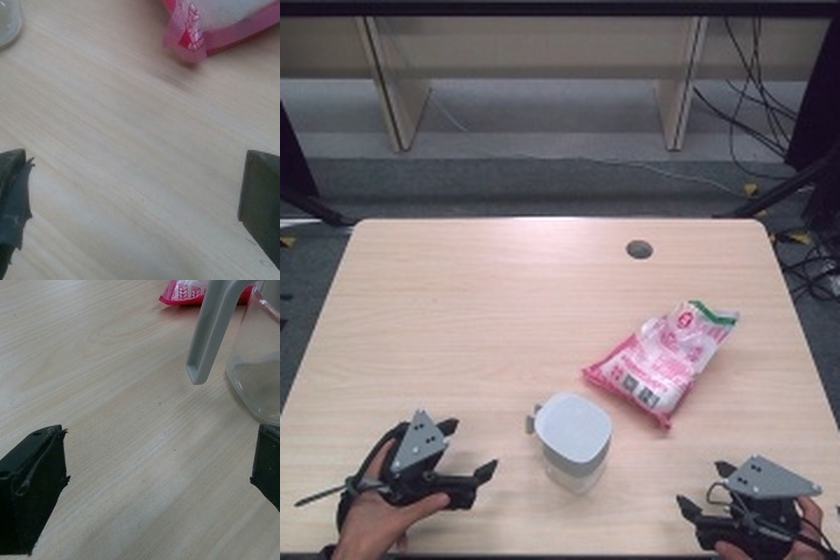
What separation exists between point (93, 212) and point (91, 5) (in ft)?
0.45

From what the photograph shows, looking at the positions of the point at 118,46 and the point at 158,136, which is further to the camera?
the point at 118,46

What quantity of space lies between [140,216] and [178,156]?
0.114 ft

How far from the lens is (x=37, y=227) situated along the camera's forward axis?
0.14 metres

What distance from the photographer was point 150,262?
132mm

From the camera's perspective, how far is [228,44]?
198 mm

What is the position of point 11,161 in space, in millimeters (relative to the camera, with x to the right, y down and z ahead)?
(-34, 6, 85)

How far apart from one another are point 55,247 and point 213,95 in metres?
0.11

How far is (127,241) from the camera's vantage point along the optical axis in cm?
13.6

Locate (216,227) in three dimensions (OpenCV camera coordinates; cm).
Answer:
(3.2, 3.7, 14.3)

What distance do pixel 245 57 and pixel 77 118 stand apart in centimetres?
10.2

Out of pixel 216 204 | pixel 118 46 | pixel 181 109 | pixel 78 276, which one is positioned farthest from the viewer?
pixel 118 46

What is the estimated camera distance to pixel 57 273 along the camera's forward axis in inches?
4.99

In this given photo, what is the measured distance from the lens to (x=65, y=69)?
0.18 metres

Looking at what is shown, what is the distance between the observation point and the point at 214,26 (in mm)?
176

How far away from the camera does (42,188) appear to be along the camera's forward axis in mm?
144

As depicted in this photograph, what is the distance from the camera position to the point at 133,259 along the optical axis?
13.2 cm

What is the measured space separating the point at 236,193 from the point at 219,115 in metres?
0.04

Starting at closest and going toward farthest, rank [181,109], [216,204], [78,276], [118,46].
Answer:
1. [78,276]
2. [216,204]
3. [181,109]
4. [118,46]

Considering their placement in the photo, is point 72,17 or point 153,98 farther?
point 72,17

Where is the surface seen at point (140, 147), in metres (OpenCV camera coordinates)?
(0.000, 0.004, 0.160)

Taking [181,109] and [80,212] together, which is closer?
[80,212]
